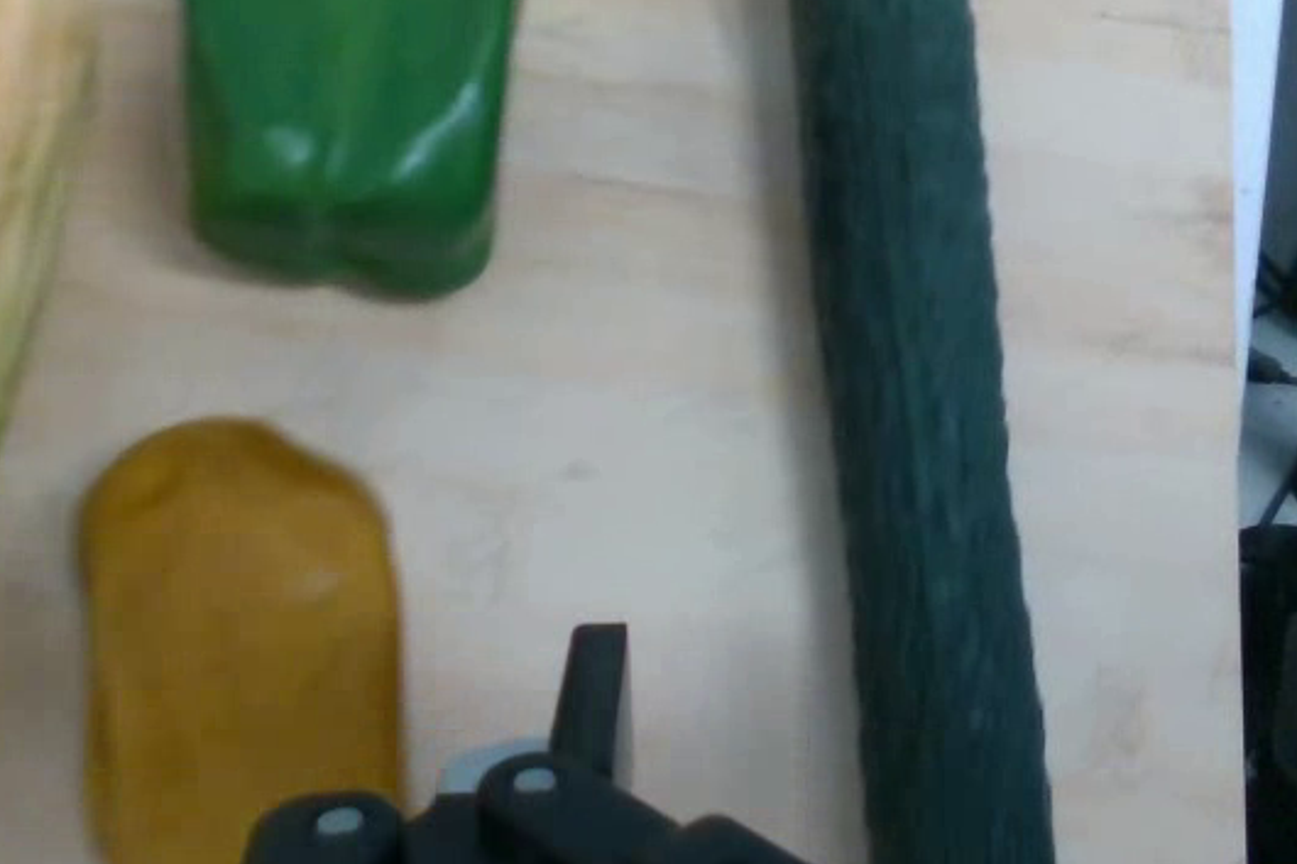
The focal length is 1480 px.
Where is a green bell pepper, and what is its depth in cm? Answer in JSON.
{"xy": [348, 28], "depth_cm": 26.8}
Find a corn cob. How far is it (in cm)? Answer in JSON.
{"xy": [11, 28], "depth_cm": 27.3}
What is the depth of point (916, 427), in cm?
29.6
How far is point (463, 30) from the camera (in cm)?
27.4
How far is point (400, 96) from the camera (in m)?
0.269
